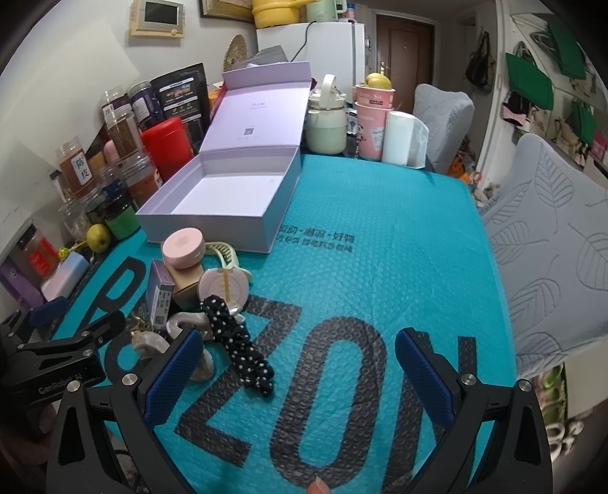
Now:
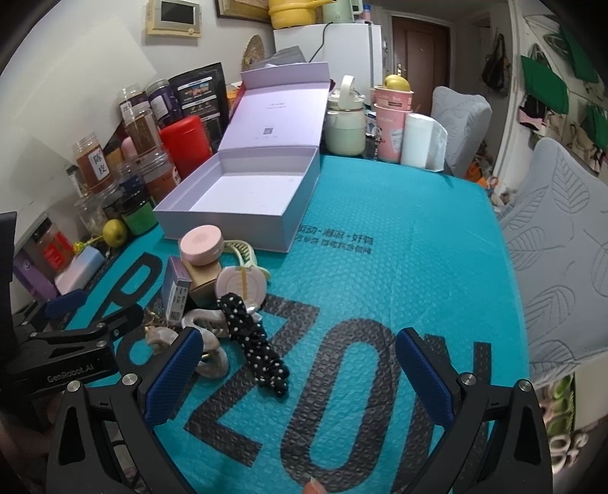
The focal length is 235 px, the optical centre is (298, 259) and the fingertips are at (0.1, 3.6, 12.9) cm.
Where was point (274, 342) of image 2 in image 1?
[258, 343]
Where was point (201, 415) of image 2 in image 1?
[191, 418]
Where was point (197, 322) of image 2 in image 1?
[181, 326]
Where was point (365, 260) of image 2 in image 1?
[347, 259]
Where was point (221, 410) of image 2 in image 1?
[209, 412]
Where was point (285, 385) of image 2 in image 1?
[271, 385]
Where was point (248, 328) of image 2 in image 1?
[232, 329]
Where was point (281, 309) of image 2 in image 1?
[264, 310]
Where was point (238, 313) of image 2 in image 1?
[221, 315]
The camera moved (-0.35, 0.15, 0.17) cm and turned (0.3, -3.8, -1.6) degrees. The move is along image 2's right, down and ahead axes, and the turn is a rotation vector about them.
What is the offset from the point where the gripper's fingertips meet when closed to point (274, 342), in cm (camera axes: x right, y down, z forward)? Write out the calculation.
In image 1: (258, 343)
Lens distortion: small
Without the rotation = (258, 343) rotated by (-0.3, 3.8, 1.6) degrees = (272, 343)
Parallax in x = 272 - 274 = -2 px, too small to triangulate
Depth: about 22.1 cm
Right of the camera: about -2.5 cm
Down from the camera: about 8.2 cm
From the fingertips = (right, down, depth) - fingertips = (-2.5, 8.2, 22.1) - (0.1, 3.6, 12.9) = (-2.6, 4.6, 9.2) cm
Would closing now pinch that exact spot? no
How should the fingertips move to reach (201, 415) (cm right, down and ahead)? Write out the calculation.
In image 1: (191, 418)
Lens distortion: too large to triangulate
Depth: about 16.9 cm
Right of the camera: about -9.0 cm
Down from the camera: about 14.5 cm
From the fingertips = (right, down, depth) - fingertips = (-9.0, 14.5, 16.9) - (0.1, 3.6, 12.9) = (-9.1, 10.9, 4.0) cm
Would closing now pinch that exact spot? no
